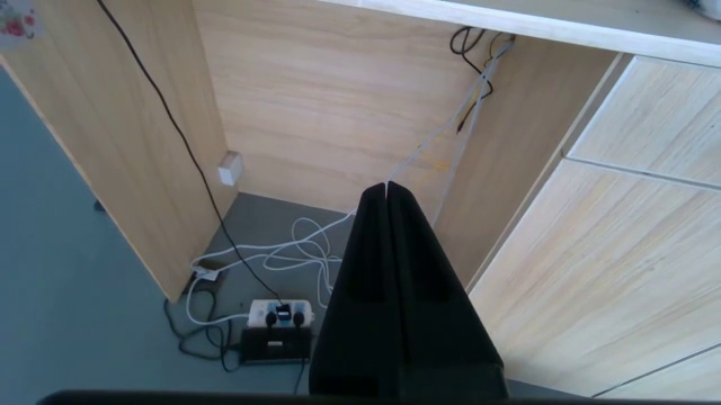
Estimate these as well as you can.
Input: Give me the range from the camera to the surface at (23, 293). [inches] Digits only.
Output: 42.4
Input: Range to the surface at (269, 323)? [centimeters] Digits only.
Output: 105.1
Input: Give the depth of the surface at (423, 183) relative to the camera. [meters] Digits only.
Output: 1.169
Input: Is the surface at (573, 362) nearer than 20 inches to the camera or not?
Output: no
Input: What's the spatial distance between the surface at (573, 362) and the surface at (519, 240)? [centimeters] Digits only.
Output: 49.1
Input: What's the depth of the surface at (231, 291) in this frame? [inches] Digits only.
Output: 44.6
